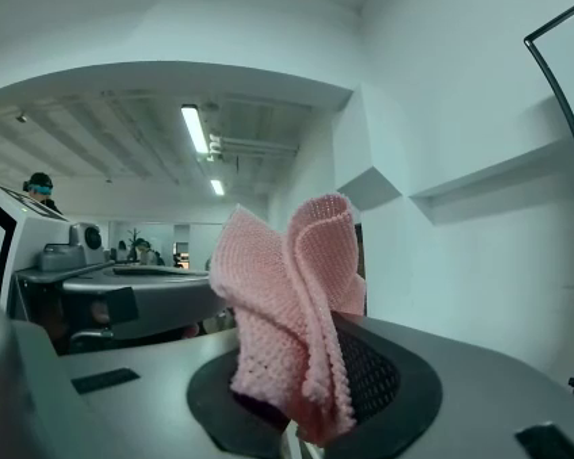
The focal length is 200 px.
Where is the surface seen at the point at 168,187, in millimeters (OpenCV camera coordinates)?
(-3475, -1148, 5651)

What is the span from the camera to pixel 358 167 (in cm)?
97.4

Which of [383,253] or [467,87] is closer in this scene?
[467,87]

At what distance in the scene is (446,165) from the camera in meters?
0.62

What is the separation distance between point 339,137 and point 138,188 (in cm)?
636.2

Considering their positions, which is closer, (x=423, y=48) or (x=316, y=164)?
(x=423, y=48)

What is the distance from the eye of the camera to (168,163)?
4.63 metres

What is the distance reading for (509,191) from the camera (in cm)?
47.5

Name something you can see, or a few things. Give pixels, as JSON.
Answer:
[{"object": "pink cloth", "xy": [291, 308]}]

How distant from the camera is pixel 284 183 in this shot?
3.83 m

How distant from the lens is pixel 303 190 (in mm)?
2684

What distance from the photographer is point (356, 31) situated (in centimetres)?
108.6

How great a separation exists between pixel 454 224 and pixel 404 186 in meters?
0.30

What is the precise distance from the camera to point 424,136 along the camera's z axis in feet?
2.35

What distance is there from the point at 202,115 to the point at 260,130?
0.96 metres

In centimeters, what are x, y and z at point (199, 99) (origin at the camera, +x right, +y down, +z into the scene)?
(-111.8, -153.2, 217.2)

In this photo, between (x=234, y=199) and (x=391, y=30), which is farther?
(x=234, y=199)

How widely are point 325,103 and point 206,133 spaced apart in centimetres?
220.3
